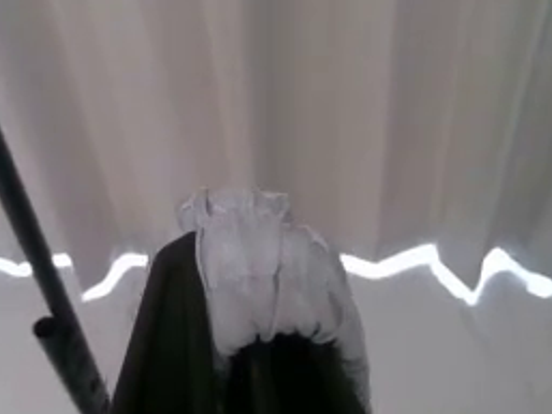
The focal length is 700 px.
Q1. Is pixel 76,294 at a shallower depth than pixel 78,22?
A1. no

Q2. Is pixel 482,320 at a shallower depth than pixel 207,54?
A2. no

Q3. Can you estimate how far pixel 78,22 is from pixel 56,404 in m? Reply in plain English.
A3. Best guess: 0.75 metres.

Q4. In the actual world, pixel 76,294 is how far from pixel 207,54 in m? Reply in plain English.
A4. That's roughly 0.65 metres.

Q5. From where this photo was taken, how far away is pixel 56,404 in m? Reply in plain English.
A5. About 1.35 metres.

